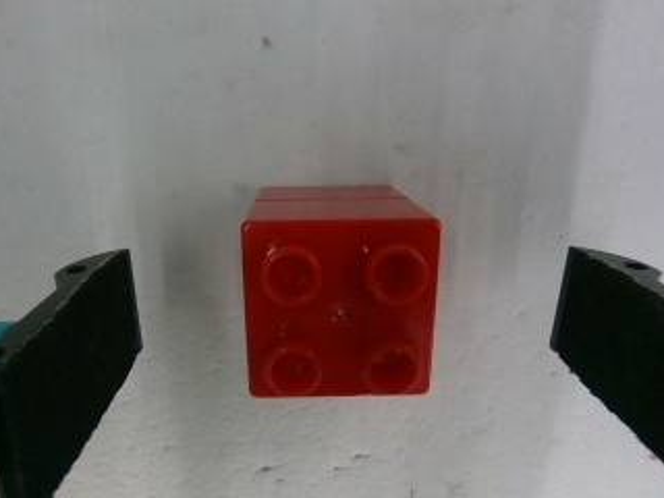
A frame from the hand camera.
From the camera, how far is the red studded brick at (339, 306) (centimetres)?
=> ~7.0 cm
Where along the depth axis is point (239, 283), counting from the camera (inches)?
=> ~4.3 in
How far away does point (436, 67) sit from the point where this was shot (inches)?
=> ~4.0 in
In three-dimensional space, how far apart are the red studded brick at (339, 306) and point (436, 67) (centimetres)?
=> ~6.2 cm
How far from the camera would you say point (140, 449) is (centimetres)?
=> ~12.1 cm
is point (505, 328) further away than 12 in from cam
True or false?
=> False
